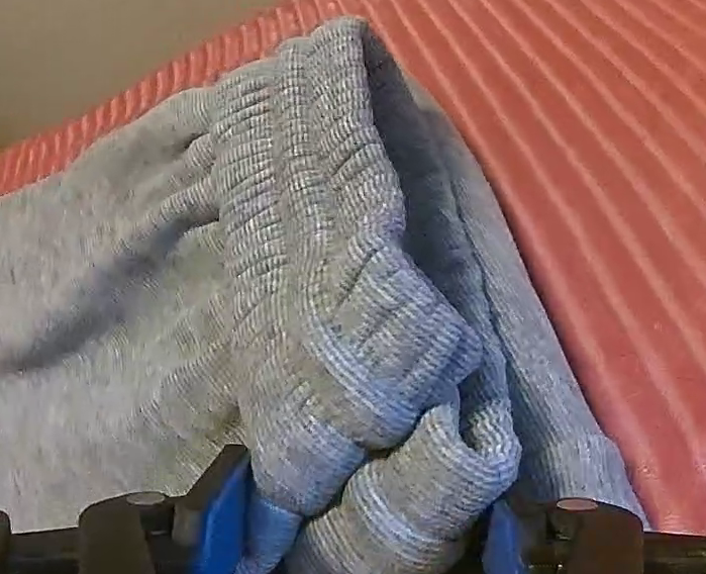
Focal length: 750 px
**Question:** What depth does the camera see the point at (314, 381) at?
**Answer:** 0.128 m

**Question:** From this vantage point, how far off is the point at (475, 52)?
**Answer:** 0.324 m

**Question:** Does the point at (531, 59) or the point at (553, 210) sit farther from the camera?
**Answer:** The point at (531, 59)

**Question:** How far does the camera sit from the point at (559, 28)?
**Answer:** 0.308 m

